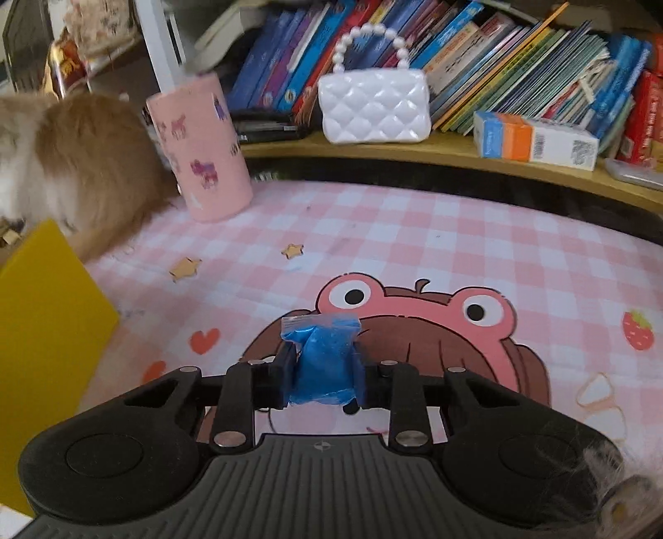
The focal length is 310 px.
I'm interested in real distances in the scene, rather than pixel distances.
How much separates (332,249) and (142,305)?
188 millimetres

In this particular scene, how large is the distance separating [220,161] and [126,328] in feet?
0.65

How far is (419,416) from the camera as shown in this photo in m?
0.06

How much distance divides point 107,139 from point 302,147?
0.29 meters

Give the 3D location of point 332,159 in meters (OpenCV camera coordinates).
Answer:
(0.015, -0.153, 0.388)

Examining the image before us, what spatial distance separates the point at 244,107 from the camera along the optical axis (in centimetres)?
43.7

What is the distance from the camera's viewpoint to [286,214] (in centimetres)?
32.6

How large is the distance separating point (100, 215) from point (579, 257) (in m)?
0.57

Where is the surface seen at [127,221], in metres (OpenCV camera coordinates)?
(-0.279, -0.078, 0.379)

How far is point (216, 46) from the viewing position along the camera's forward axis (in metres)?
0.34

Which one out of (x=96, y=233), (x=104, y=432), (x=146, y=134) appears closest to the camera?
(x=104, y=432)

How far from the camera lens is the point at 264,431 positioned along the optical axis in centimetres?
15.8

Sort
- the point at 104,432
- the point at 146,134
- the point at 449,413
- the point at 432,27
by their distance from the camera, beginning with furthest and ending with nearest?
the point at 146,134, the point at 432,27, the point at 449,413, the point at 104,432

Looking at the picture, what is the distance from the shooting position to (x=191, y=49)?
1.175 feet

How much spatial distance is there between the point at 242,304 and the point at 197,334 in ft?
0.14

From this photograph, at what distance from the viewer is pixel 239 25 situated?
0.999 feet

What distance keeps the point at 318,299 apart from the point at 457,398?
162 mm

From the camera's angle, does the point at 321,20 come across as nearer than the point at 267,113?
Yes

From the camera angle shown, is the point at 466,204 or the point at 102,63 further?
the point at 102,63

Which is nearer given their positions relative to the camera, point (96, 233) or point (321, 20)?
point (321, 20)

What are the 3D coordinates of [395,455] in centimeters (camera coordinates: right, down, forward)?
(1.5, 3.5, 5.2)

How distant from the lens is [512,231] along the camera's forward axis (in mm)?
245

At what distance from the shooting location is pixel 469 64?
0.26 m
